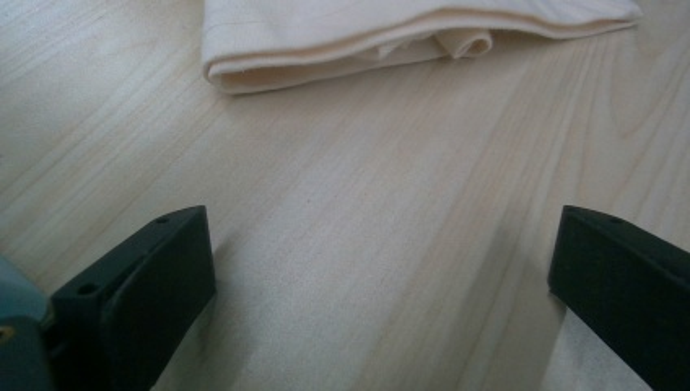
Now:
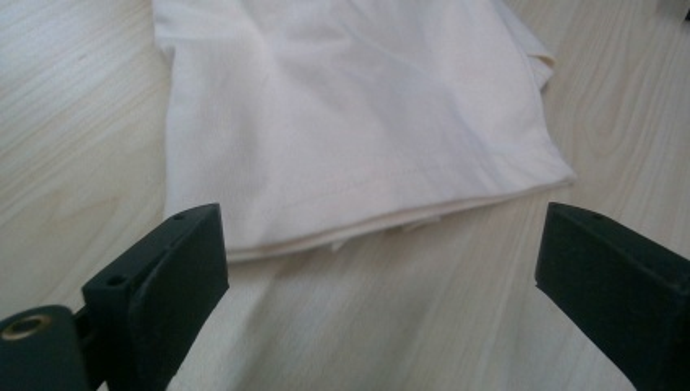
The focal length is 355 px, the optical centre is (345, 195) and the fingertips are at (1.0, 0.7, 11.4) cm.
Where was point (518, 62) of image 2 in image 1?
out of view
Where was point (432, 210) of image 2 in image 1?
[485, 19]
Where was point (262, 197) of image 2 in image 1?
[304, 6]
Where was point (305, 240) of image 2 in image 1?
[350, 42]
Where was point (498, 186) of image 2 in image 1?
[556, 14]
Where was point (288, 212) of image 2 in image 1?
[333, 17]
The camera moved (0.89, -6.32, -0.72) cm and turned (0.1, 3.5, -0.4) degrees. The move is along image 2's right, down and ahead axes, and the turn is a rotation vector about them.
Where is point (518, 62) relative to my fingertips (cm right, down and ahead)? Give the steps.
Match in image 1: out of view, so can't triangulate
Estimated depth: about 17.1 cm
Right of the camera = (x - centre x) * depth / focal length = (518 - 345) * 17.1 / 355 = 8.3 cm
Down from the camera = (y - centre y) * depth / focal length = (62 - 195) * 17.1 / 355 = -6.4 cm
From the fingertips = (right, down, depth) - fingertips = (8.3, -6.4, 17.1) - (1.0, 0.7, 11.4) = (7.3, -7.1, 5.7) cm
Between the fingers? no
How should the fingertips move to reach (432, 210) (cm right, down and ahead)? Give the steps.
Match in image 1: (485, 19)
Lens distortion: small
With the camera's turn undone = (485, 19) rotated by (-0.1, -3.5, 0.4) degrees = (462, 24)
Shift in y = 24 - 210 = -186 px
Pixels from centre = 24 - 195 = -171 px
Depth = (focal length * move down - pixels from centre * move ahead) / shift = (355 * (-6.32) - (-171) * (-0.72)) / (-186) = (-2243.6 - 123.12) / (-186) = -2366.72 / (-186) = 12.7 cm
Right of the camera = (x - centre x) * depth / focal length = (432 - 345) * 12.7 / 355 = 3.1 cm
Down from the camera = (y - centre y) * depth / focal length = (210 - 195) * 12.7 / 355 = 0.5 cm
From the fingertips = (right, down, depth) - fingertips = (3.1, 0.5, 12.7) - (1.0, 0.7, 11.4) = (2.1, -0.2, 1.3) cm
Between the fingers? maybe
